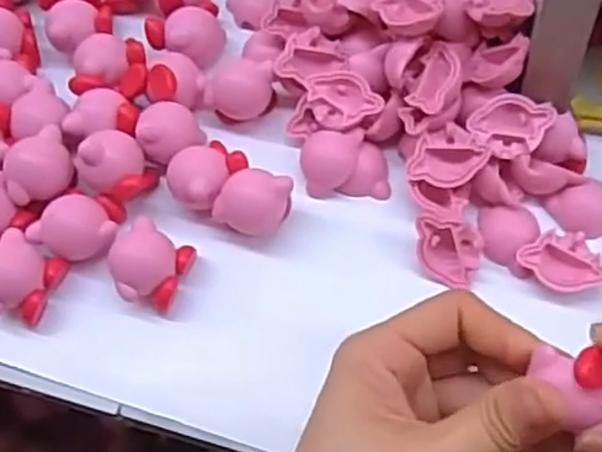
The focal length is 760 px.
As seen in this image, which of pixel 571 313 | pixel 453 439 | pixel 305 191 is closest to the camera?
pixel 453 439

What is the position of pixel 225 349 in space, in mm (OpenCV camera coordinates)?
(-34, 56, 349)

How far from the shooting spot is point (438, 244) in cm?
33.4

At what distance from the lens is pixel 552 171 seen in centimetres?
33.6

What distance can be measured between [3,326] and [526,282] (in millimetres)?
235

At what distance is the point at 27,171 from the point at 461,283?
203 millimetres

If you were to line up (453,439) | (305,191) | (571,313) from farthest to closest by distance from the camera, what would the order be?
(305,191), (571,313), (453,439)

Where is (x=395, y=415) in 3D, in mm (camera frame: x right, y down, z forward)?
(32, 63, 253)

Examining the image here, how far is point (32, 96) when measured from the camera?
0.380 metres

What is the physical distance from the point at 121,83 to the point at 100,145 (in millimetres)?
50

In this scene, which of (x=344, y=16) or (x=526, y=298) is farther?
(x=344, y=16)

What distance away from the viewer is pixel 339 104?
359mm

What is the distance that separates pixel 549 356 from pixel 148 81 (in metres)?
0.234

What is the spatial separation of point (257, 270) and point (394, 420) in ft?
0.420

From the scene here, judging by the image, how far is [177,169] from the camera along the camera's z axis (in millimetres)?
353

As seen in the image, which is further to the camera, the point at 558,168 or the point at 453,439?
the point at 558,168

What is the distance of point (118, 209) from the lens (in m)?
0.365

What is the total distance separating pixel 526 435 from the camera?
238 millimetres

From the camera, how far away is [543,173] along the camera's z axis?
0.336m

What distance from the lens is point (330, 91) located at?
0.362 meters

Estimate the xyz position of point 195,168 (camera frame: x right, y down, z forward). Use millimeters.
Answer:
(-47, -26, 348)

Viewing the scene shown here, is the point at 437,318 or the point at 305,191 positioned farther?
the point at 305,191

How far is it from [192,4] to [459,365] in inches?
9.44
